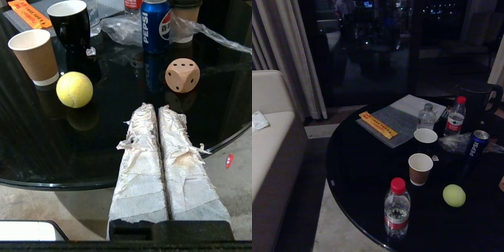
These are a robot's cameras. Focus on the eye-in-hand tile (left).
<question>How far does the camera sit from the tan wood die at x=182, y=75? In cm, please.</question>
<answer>Measured from the camera, the tan wood die at x=182, y=75 is 41 cm away.</answer>
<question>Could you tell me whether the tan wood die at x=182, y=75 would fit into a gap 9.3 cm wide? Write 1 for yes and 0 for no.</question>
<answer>1</answer>
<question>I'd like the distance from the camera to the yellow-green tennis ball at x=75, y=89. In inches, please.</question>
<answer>Along the camera's viewing axis, the yellow-green tennis ball at x=75, y=89 is 16 in out.</answer>
